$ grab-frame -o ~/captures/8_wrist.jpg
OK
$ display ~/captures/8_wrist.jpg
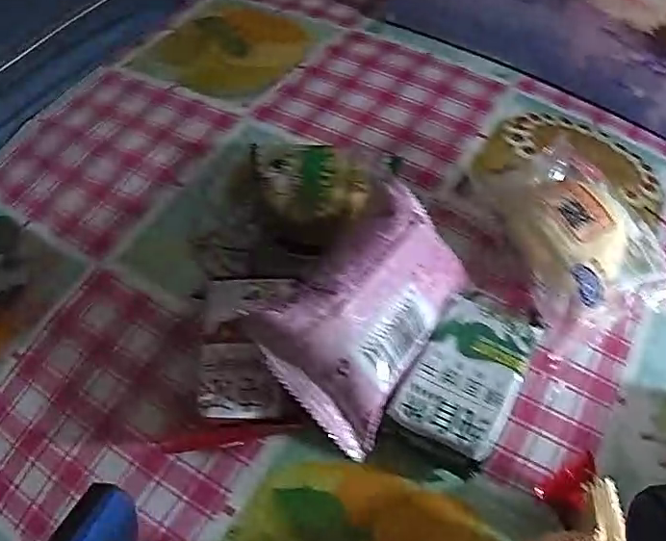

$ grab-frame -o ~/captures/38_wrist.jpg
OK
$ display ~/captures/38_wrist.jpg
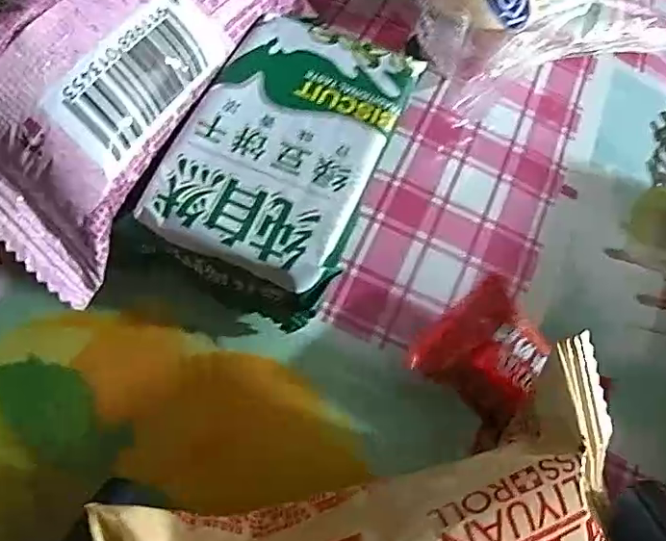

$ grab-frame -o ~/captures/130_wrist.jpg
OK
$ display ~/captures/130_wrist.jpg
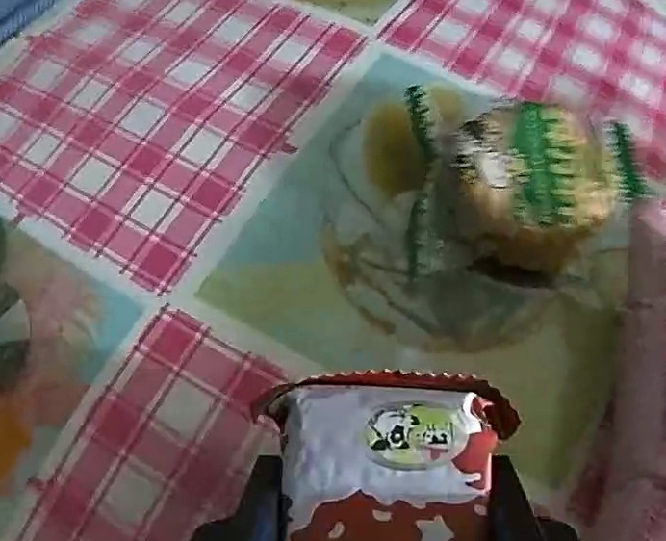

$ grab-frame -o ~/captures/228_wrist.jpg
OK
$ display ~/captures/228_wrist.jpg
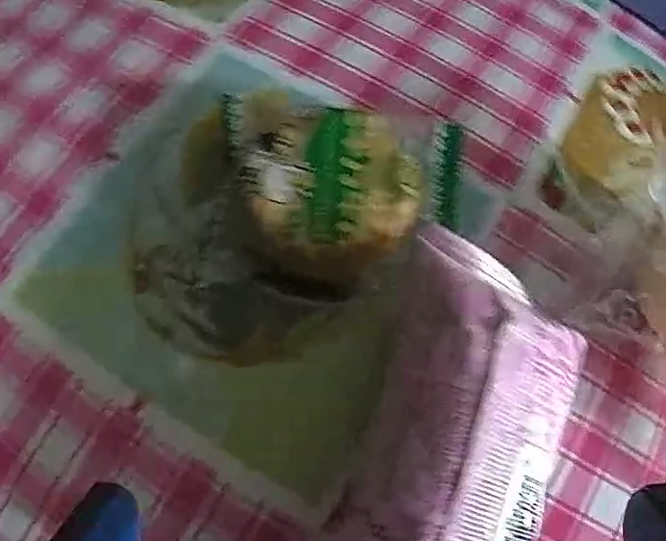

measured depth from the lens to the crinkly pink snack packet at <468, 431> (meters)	0.123
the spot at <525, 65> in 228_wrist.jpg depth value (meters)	0.222
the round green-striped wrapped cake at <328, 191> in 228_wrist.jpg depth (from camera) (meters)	0.166
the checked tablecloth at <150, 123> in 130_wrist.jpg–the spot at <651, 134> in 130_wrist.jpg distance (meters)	0.185
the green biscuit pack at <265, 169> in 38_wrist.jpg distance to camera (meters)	0.119
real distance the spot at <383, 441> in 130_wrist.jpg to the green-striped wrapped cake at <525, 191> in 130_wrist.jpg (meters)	0.089
